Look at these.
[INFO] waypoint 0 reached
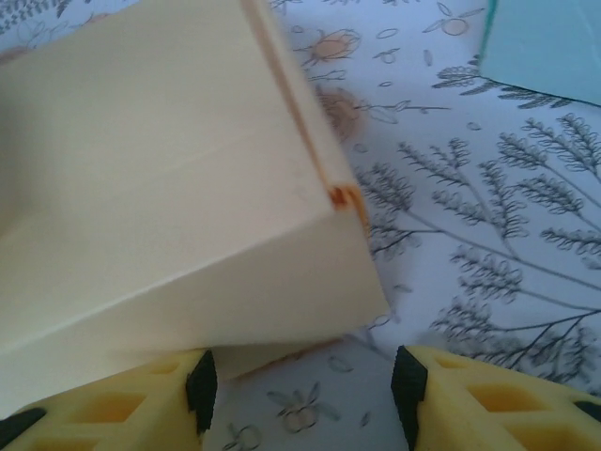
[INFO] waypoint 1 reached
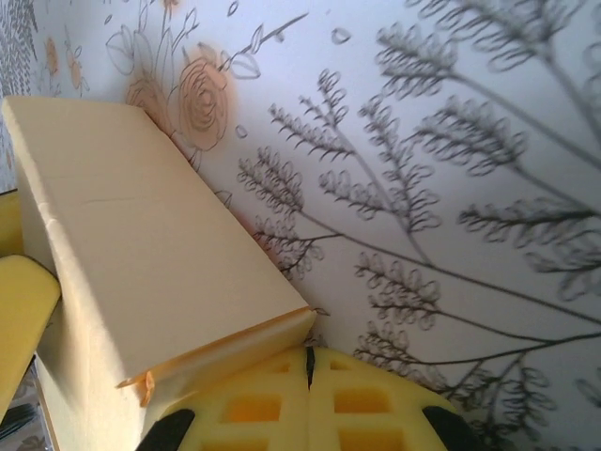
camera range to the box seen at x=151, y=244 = 8.4 cm
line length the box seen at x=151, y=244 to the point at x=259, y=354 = 3.5 cm
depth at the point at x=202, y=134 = 11.1 cm
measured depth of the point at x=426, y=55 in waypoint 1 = 6.0 cm
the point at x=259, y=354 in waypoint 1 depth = 8.0 cm
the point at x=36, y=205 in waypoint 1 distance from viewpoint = 8.5 cm
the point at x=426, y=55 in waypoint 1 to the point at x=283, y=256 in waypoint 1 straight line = 5.6 cm
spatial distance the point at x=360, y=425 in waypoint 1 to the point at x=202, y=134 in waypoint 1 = 8.8 cm
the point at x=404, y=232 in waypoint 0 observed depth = 11.1 cm
